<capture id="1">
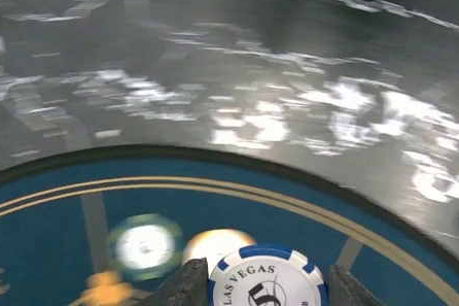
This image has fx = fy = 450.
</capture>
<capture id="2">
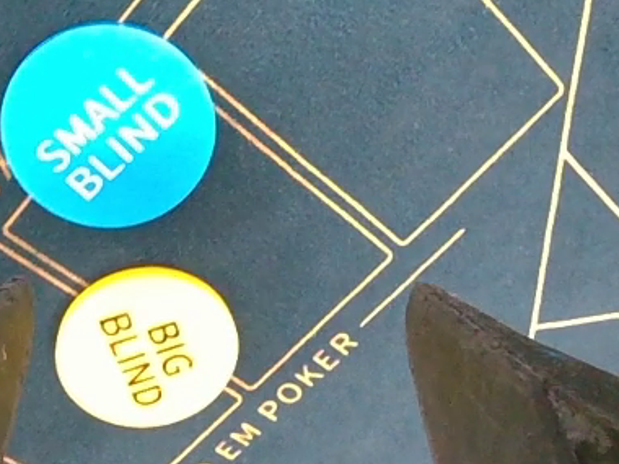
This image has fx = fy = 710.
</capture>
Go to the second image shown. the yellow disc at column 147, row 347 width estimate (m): 0.050
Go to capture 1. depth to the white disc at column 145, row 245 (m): 0.275
